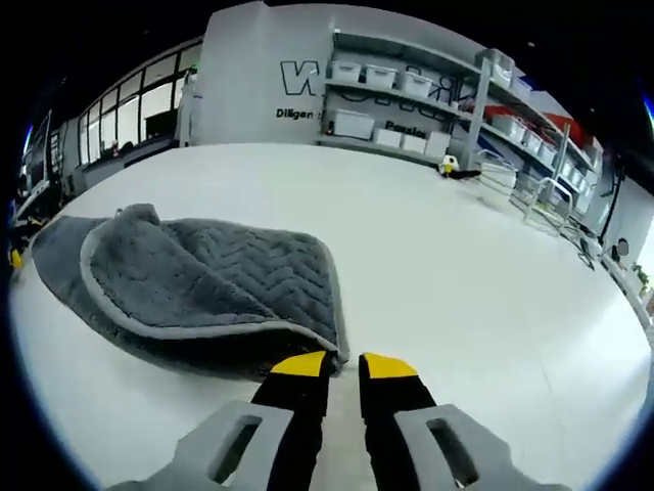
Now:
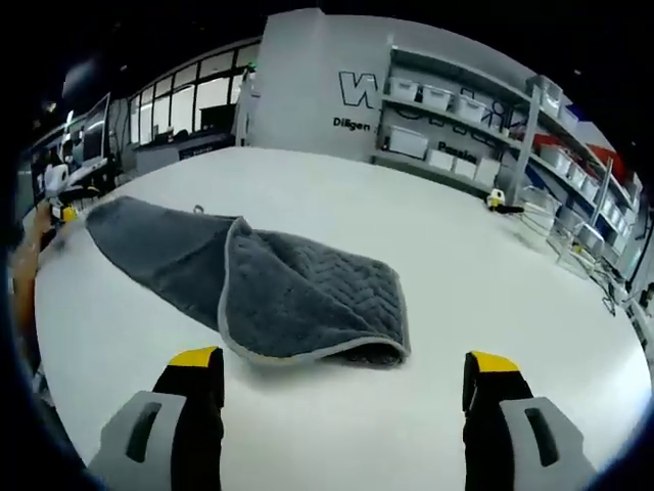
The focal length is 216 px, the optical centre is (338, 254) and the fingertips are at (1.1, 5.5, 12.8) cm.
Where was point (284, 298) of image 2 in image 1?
[169, 286]
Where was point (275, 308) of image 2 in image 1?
[155, 298]
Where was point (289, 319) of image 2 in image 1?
[170, 311]
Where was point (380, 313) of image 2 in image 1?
[300, 299]
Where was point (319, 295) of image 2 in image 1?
[216, 281]
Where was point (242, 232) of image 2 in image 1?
[149, 222]
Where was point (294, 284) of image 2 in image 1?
[186, 270]
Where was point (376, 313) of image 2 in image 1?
[294, 299]
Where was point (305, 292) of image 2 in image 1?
[197, 277]
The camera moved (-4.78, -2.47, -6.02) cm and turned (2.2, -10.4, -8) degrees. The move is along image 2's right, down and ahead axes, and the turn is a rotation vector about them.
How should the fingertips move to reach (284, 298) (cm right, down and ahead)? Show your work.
Same point in image 1: (169, 286)
Lens distortion: too large to triangulate
Depth by eye ≈ 19.1 cm
Right of the camera ≈ -4.9 cm
Down from the camera ≈ 4.0 cm
Offset = (right, down, depth) - fingertips = (-4.9, 4.0, 19.1) - (1.1, 5.5, 12.8) = (-6.0, -1.5, 6.3) cm
Is that point where the fingertips would close? no
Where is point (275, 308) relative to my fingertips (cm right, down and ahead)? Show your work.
Same point in image 1: (155, 298)
Lens distortion: too large to triangulate
Depth by eye ≈ 18.1 cm
Right of the camera ≈ -5.6 cm
Down from the camera ≈ 4.7 cm
Offset = (right, down, depth) - fingertips = (-5.6, 4.7, 18.1) - (1.1, 5.5, 12.8) = (-6.7, -0.8, 5.3) cm
Is that point where the fingertips would close? no
